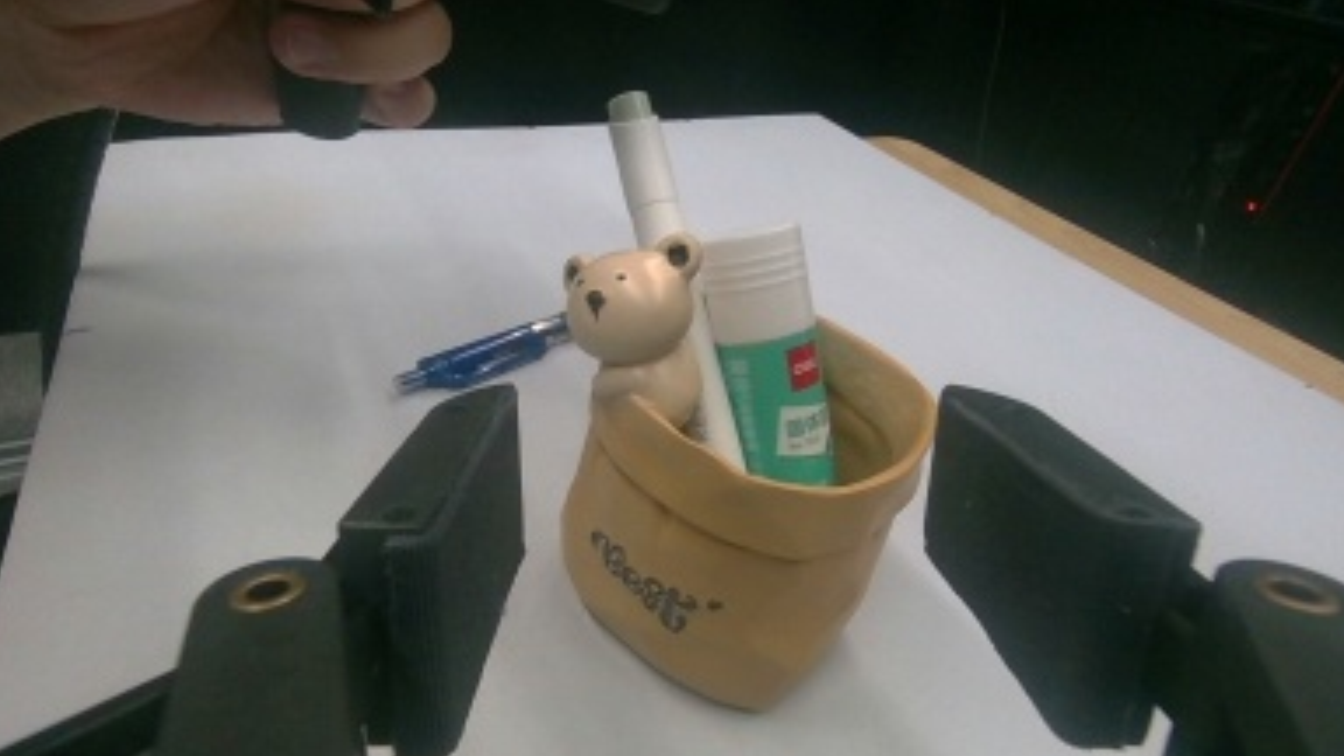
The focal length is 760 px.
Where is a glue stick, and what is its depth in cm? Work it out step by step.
Position in the image: (771, 348)
Opposite edges: (719, 370), (816, 353)
Size in pixels = sqrt((816 - 719)**2 + (370 - 353)**2) = 98 px
Real size ~ 2.3 cm
Depth = focal length * real size / size in pixels = 760 * 2.3 / 98 = 17.8 cm
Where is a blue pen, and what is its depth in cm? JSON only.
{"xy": [481, 351], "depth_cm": 28.9}
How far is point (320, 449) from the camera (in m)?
0.25
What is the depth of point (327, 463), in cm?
24.5
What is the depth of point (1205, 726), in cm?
6.3
